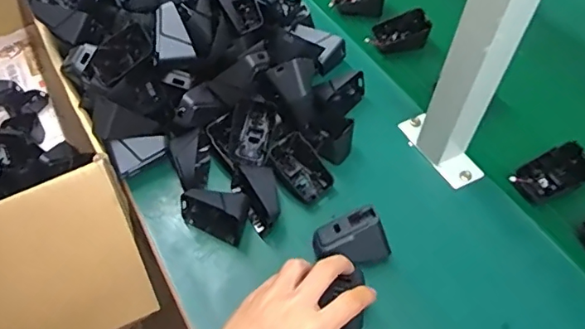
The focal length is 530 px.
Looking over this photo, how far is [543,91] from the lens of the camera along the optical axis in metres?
0.74

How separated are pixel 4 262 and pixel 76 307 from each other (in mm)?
84

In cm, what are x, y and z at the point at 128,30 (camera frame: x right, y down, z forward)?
(-17.8, -14.6, 55.3)

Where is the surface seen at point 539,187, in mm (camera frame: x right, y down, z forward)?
(260, 24, 598)

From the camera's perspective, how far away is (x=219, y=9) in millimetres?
601

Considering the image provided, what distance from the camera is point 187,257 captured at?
0.53m

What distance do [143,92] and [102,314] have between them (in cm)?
24.7

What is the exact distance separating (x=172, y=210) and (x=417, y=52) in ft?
1.32

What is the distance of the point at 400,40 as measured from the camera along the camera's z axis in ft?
2.37

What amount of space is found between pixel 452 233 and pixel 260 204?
19.9 centimetres

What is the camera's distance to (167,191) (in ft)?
1.89

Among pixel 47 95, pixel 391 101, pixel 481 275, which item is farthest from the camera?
pixel 47 95

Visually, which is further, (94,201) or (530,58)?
(530,58)

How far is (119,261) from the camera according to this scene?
52.0 cm

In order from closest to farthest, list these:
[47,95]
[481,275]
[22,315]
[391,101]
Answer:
[22,315] < [481,275] < [391,101] < [47,95]

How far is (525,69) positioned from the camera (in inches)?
29.27

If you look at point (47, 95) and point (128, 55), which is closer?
point (128, 55)

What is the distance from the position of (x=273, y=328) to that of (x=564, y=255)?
0.31 m

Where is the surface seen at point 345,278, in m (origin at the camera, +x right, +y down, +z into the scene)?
(0.047, 0.106, 0.504)

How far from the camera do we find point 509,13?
1.445 ft

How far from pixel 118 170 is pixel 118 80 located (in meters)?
0.10

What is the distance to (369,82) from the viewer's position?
67.5cm

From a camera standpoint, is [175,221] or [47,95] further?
[47,95]
